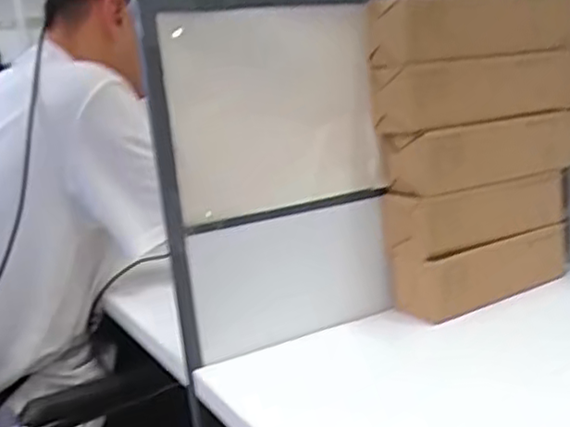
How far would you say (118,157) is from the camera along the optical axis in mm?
955

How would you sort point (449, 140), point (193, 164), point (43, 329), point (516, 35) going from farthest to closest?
point (43, 329) > point (193, 164) > point (516, 35) > point (449, 140)

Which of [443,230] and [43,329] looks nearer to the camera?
[443,230]

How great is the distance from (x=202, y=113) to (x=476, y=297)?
36.6 centimetres

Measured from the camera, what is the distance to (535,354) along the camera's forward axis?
2.268 ft

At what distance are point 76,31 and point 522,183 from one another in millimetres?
796

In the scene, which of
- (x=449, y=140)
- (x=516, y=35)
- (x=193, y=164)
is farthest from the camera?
(x=193, y=164)

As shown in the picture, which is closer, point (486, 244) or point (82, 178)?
point (486, 244)

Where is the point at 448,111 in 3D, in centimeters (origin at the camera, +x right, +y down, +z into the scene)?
(17.3, -10.8, 68.9)

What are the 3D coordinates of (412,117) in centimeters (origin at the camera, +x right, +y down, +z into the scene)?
(13.3, -10.0, 68.0)

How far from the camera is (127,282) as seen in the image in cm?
102.1

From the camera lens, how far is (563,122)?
75.0cm

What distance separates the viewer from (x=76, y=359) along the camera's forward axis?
1002 millimetres

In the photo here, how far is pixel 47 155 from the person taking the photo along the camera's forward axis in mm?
975

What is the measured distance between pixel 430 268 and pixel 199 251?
0.239 meters

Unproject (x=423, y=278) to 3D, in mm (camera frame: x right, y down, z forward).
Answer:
(145, 68, 681)

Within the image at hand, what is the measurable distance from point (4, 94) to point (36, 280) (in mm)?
272

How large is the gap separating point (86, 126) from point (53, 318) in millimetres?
274

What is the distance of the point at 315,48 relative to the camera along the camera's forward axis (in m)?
0.699

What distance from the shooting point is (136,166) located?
3.210ft

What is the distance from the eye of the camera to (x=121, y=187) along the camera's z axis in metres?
1.007

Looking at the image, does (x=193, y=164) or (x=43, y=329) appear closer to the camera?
(x=193, y=164)

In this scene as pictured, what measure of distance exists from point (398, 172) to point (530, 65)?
18.3 cm
